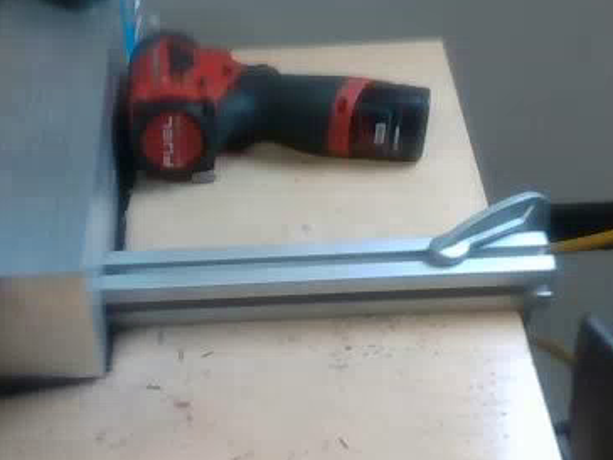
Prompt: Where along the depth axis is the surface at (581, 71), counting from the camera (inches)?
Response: About 45.9 inches.

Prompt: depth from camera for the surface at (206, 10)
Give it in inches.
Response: About 42.4 inches.

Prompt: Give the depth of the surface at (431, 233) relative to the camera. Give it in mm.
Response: About 600 millimetres.

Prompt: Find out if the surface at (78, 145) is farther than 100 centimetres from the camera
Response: No.

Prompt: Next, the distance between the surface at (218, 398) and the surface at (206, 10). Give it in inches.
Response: About 25.5 inches.

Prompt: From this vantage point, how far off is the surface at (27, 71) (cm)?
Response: About 58.8 centimetres.

